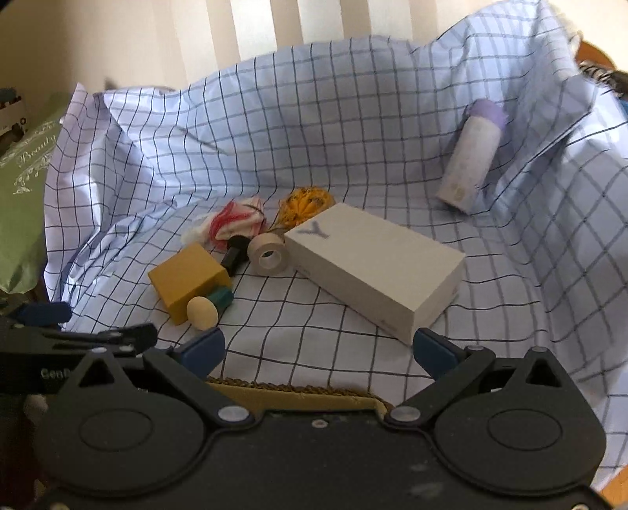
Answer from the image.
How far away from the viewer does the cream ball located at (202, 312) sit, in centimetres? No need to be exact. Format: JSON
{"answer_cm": 29}
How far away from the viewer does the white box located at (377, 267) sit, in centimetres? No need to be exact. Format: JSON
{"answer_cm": 27}
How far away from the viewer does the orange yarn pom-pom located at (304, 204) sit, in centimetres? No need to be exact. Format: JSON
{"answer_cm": 41}
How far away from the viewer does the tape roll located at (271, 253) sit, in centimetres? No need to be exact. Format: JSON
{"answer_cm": 36}
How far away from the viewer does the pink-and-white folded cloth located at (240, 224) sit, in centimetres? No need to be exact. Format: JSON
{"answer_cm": 39}
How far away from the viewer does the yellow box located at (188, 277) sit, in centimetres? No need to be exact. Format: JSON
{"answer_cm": 32}
